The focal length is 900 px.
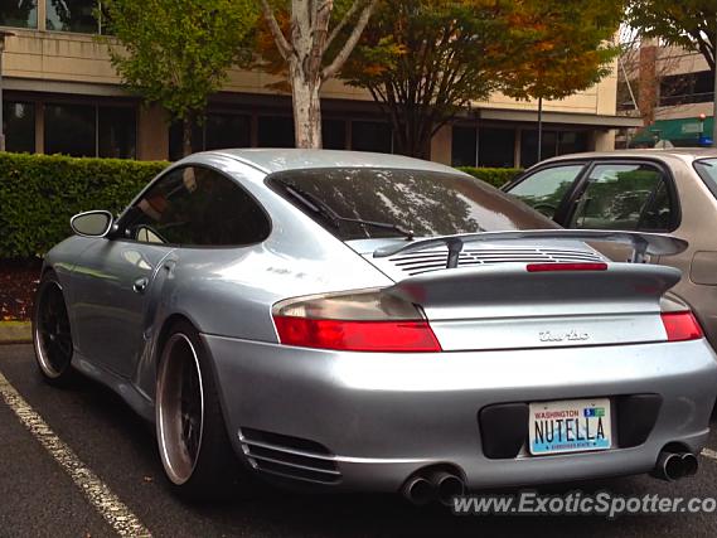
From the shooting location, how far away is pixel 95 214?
16.1 feet

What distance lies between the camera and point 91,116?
26451mm

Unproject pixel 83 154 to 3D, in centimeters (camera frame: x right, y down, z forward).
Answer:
(-792, -331, 2600)

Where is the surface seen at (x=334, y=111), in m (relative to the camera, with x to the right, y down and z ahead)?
(-0.77, -5.06, 29.03)

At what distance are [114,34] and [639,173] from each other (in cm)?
2212

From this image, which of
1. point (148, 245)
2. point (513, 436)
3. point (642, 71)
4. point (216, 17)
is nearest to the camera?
point (513, 436)

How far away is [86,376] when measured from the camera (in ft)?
16.1

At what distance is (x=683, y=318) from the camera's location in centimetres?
338

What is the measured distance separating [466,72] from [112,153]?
441 inches

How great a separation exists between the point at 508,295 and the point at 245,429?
101 cm

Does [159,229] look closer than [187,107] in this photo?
Yes

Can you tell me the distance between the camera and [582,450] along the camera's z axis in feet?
9.86

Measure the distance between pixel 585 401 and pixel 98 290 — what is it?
2622 mm

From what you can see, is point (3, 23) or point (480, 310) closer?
point (480, 310)

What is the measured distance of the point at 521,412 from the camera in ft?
9.49

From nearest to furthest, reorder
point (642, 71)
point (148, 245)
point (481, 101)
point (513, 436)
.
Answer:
point (513, 436) → point (148, 245) → point (481, 101) → point (642, 71)

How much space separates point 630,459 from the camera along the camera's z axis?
3.08m

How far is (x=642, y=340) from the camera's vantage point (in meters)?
3.18

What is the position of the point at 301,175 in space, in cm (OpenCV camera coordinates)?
(-24, -40, 384)

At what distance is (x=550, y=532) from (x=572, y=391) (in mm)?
704

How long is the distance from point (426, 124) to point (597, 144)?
13.1 m

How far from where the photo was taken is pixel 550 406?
2947mm

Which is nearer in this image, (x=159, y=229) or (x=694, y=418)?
(x=694, y=418)
